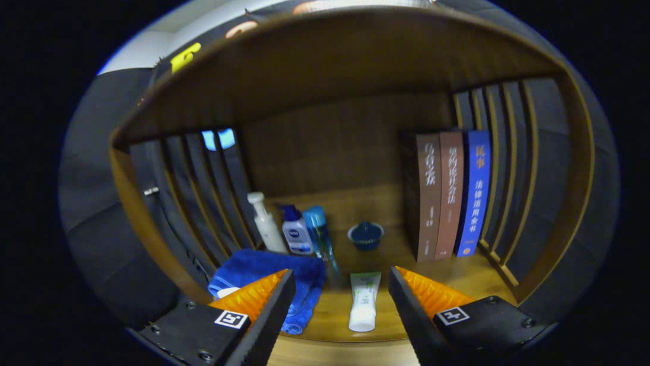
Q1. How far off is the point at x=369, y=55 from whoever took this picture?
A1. Around 14.8 centimeters

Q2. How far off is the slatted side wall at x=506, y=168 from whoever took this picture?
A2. Around 19.8 centimeters

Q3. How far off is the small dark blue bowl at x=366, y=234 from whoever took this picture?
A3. Around 37.8 centimeters

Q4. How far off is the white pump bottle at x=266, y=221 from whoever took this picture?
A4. Around 38.2 centimeters

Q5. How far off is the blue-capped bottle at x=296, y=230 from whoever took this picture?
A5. Around 39.2 centimeters

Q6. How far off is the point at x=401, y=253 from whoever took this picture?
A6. Around 35.3 centimeters

